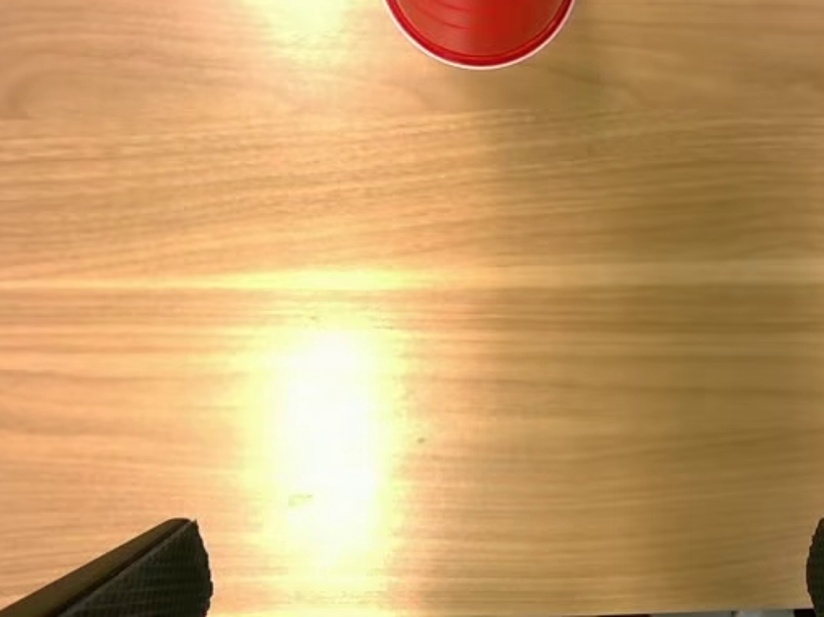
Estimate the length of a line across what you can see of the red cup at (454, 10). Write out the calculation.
Real size ≈ 8.5 cm
Edges: (391, 10), (569, 10)
Apparent size = 569 - 391 = 178 px
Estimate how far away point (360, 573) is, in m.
0.33
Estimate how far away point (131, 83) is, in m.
0.30
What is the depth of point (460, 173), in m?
0.31
